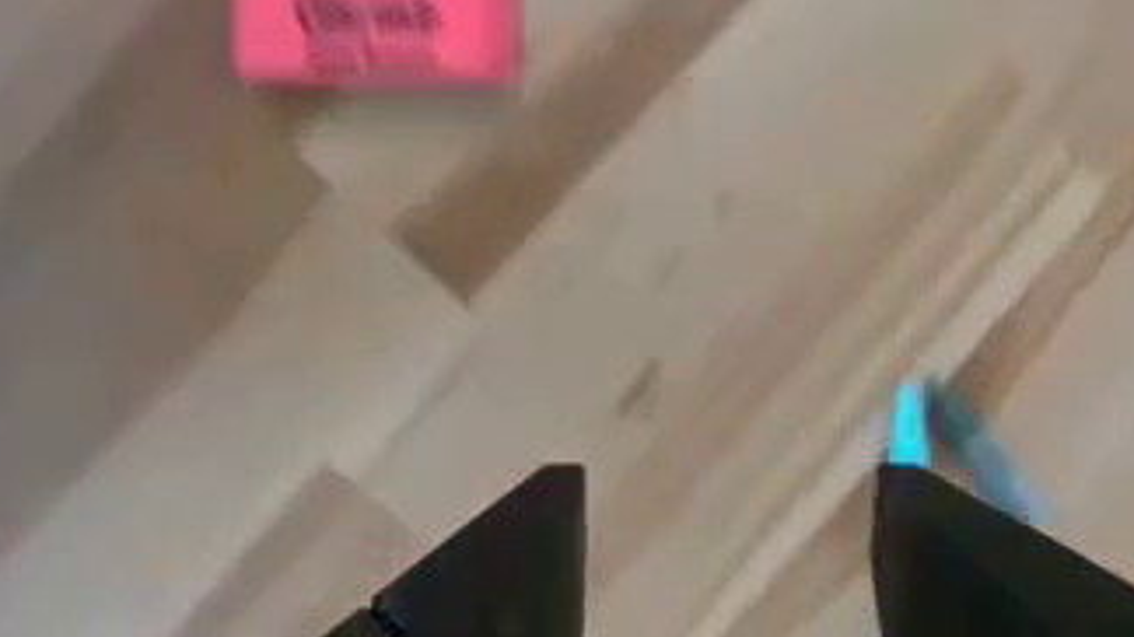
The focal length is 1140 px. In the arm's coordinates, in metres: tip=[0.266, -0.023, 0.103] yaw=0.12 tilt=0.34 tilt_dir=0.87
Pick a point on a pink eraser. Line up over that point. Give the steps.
Pink eraser: pixel (351, 19)
Spot straight below the gripper: (541, 352)
Gap right in the image ~ -0.036 m
Gap up in the image ~ 0.063 m
Image right, in the arm's axes = (cos(yaw), sin(yaw)) = (cos(0.12), sin(0.12)) = (0.993, 0.120)
Image up, in the arm's axes = (-sin(yaw), cos(yaw)) = (-0.120, 0.993)
Move = gap right * image right + gap up * image up = -0.036 * (0.993, 0.120) + 0.063 * (-0.120, 0.993) = (-0.043, 0.058) m
New position = tip + move = (0.266, -0.023) + (-0.043, 0.058) = (0.223, 0.035) m
Length of the move = sqrt((-0.043)**2 + 0.058**2) = 0.072 m
Lined up before the move (within 0.02 m)? 0.072 >= 0.02, so no
